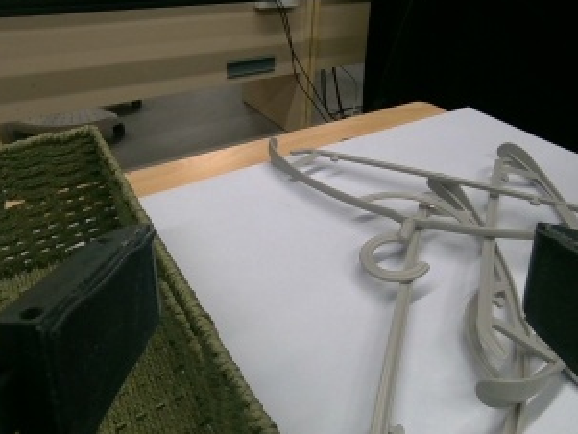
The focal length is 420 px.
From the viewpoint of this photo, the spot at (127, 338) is 78 millimetres away.
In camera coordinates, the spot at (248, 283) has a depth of 365 millimetres.
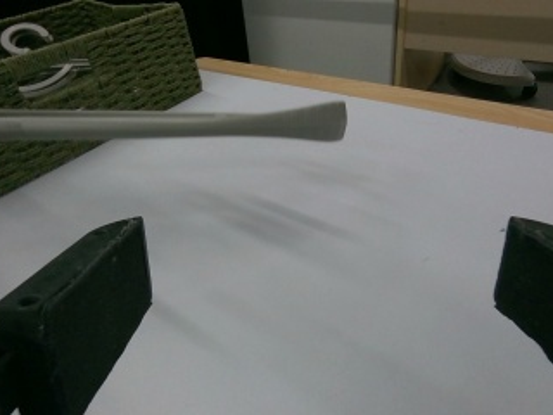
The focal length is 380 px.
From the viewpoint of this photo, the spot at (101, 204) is 373 millimetres away.
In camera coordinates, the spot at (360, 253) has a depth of 279 millimetres.
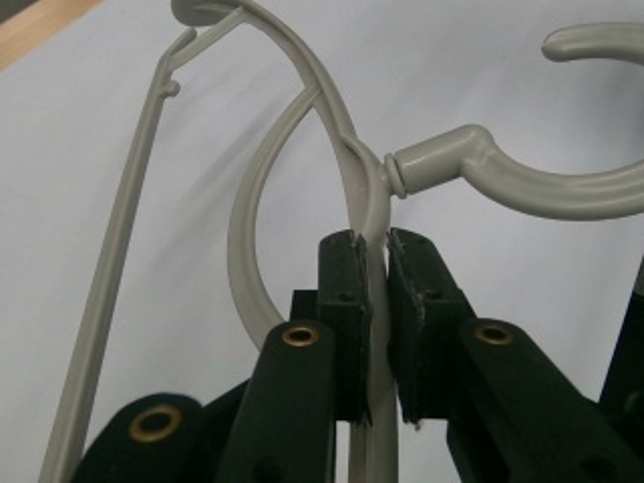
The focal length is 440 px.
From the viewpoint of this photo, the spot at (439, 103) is 330 millimetres away.
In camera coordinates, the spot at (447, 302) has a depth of 70 millimetres.
